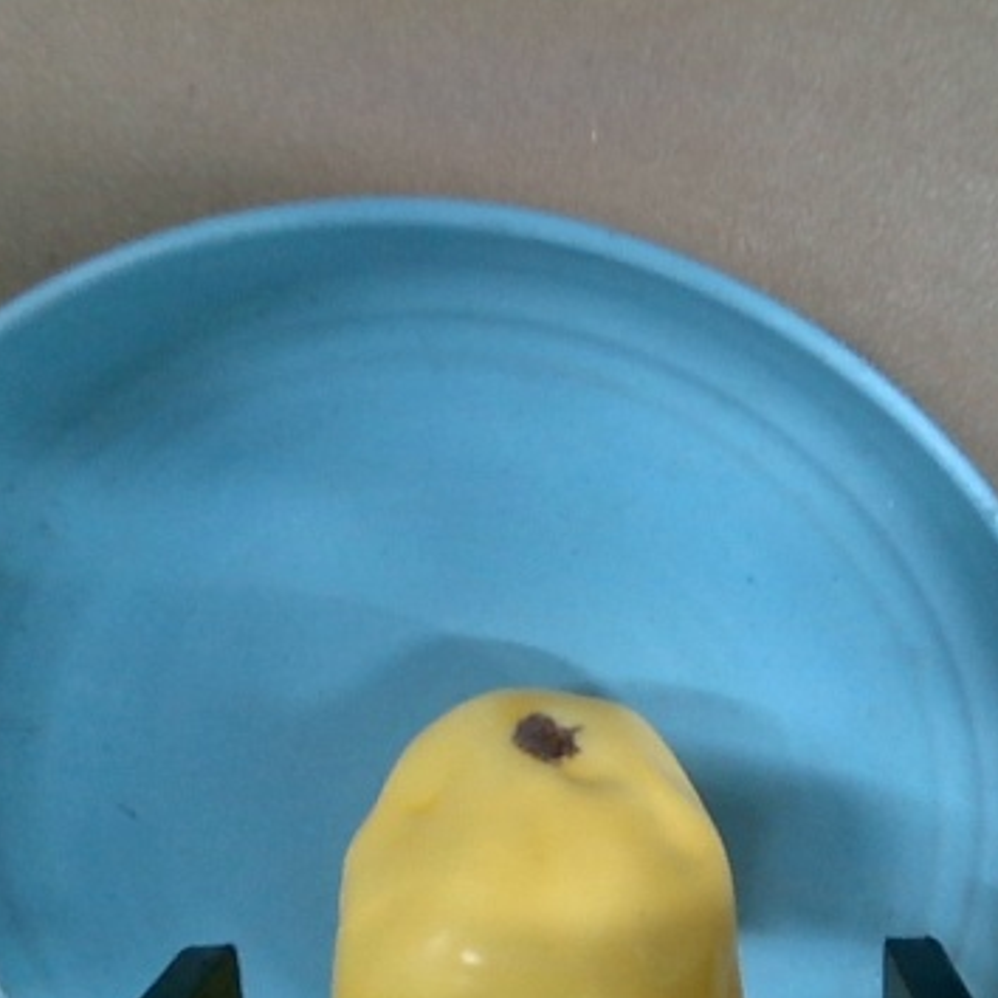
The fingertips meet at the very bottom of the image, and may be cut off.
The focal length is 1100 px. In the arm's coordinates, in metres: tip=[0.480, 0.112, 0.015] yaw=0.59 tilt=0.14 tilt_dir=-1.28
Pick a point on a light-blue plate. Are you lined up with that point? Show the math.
Light-blue plate: pixel (156, 553)
Where the gripper would land: (566, 979)
Gap right in the picture ≈ -0.060 m
Gap up in the picture ≈ 0.064 m
Picture right, in the arm's axes = (cos(yaw), sin(yaw)) = (cos(0.59), sin(0.59)) = (0.831, 0.556)
Picture up, in the arm's axes = (-sin(yaw), cos(yaw)) = (-0.556, 0.831)
Move = gap right × picture right + gap up × picture up = -0.060 × (0.831, 0.556) + 0.064 × (-0.556, 0.831) = (-0.085, 0.020) m
Goal = tip + move = (0.480, 0.112) + (-0.085, 0.020) = (0.395, 0.132) m
Length of the move = √((-0.085)² + 0.020²) = 0.087 m
Lined up (within 0.02 m)? 0.087 ≥ 0.02, so no
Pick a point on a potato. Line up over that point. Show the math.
Potato: pixel (542, 945)
Where the gripper would land: (566, 979)
Gap right in the picture ≈ 0.001 m
Gap up in the picture ≈ 0.033 m
Picture right, in the arm's axes = (cos(yaw), sin(yaw)) = (cos(0.59), sin(0.59)) = (0.831, 0.556)
Picture up, in the arm's axes = (-sin(yaw), cos(yaw)) = (-0.556, 0.831)
Move = gap right × picture right + gap up × picture up = 0.001 × (0.831, 0.556) + 0.033 × (-0.556, 0.831) = (-0.018, 0.028) m
Goal = tip + move = (0.480, 0.112) + (-0.018, 0.028) = (0.462, 0.140) m
Length of the move = √((-0.018)² + 0.028²) = 0.033 m
Lined up before the move (within 0.02 m)? 0.033 ≥ 0.02, so no
